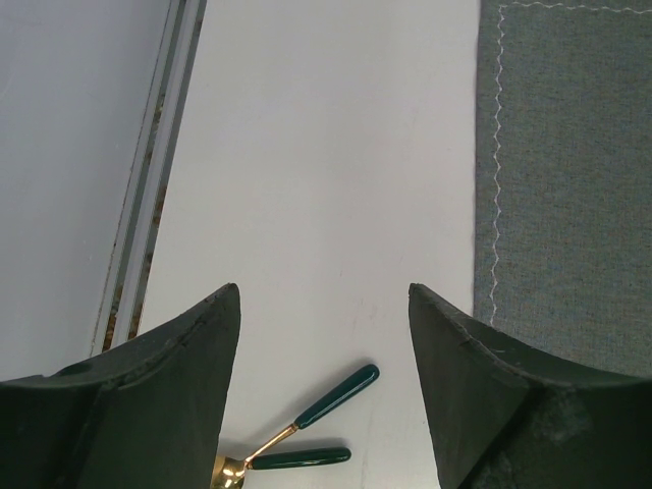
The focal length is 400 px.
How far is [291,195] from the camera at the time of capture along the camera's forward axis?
15.31 inches

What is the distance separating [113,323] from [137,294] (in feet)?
0.149

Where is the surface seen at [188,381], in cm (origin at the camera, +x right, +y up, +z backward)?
(-3.4, -3.3, -9.4)

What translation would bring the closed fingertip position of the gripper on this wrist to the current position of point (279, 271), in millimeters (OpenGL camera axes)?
(-44, -6, -226)

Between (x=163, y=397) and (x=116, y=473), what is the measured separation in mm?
15

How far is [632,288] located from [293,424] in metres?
0.331

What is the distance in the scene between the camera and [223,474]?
0.338 metres

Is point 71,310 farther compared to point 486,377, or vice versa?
point 71,310

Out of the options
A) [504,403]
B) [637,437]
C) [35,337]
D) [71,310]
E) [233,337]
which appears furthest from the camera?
[71,310]

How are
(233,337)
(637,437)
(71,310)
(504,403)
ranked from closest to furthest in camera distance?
(637,437) → (504,403) → (233,337) → (71,310)

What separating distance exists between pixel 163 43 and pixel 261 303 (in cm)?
32.4

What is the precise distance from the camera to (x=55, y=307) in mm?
352

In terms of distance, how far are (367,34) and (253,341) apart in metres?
0.337

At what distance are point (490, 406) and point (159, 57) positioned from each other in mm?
501

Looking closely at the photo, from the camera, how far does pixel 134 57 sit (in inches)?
16.58

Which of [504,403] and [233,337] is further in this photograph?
[233,337]

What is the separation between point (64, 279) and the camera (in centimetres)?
36.0

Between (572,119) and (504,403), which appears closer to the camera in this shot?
(504,403)

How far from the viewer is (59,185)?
13.40 inches

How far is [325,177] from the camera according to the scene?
391 mm

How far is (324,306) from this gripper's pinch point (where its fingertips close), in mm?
222

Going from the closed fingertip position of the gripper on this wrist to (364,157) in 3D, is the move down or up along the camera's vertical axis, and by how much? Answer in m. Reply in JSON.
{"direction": "up", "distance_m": 0.105}

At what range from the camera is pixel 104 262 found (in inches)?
16.27

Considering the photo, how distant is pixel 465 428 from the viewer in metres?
0.089

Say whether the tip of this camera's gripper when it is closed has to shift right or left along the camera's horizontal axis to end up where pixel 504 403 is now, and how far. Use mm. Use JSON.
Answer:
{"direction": "right", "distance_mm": 33}

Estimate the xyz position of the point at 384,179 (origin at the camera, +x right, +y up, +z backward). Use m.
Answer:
(0.054, 0.064, -0.388)

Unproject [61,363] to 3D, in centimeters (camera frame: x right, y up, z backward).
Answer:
(-25.2, -11.1, -37.0)
